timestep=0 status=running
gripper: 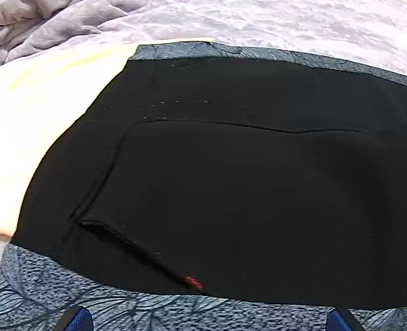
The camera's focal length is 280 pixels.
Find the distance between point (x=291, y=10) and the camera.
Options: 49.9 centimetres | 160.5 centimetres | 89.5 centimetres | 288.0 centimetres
49.9 centimetres
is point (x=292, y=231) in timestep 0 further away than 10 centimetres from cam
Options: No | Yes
Yes
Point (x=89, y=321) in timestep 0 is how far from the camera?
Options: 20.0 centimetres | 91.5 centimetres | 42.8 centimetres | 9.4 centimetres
9.4 centimetres
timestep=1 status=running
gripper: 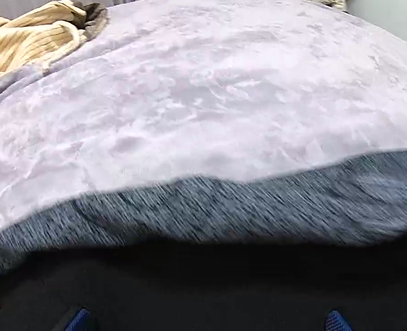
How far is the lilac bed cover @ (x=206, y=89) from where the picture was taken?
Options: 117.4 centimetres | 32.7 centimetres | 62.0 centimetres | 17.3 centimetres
32.7 centimetres
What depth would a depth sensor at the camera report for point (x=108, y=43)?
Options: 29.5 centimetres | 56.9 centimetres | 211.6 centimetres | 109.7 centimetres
56.9 centimetres
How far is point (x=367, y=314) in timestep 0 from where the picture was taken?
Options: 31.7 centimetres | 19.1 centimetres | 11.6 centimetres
11.6 centimetres
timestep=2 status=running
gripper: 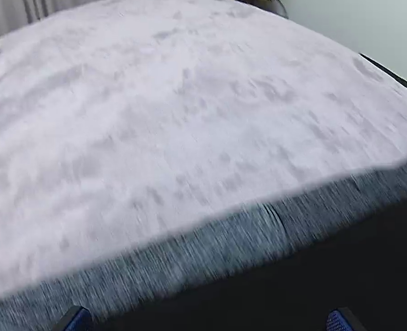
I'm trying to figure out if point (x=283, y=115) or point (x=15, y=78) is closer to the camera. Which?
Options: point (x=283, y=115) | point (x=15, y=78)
point (x=283, y=115)
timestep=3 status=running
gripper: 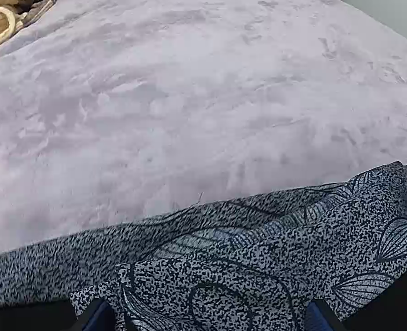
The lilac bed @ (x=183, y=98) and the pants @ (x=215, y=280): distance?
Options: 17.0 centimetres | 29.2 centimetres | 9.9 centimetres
17.0 centimetres
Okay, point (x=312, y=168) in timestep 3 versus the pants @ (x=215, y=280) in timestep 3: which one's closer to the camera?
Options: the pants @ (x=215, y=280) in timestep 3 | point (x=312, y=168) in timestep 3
the pants @ (x=215, y=280) in timestep 3
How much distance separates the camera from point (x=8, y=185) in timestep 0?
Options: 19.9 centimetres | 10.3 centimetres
19.9 centimetres
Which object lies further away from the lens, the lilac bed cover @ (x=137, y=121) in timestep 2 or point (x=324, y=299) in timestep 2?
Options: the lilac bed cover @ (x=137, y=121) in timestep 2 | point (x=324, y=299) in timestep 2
the lilac bed cover @ (x=137, y=121) in timestep 2
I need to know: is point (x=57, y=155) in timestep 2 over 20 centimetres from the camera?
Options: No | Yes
Yes
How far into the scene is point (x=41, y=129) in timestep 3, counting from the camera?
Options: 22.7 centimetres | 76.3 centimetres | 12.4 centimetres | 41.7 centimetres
22.7 centimetres
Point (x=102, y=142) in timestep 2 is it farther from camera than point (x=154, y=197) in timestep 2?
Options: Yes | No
Yes
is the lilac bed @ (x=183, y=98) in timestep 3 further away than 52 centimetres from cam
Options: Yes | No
No
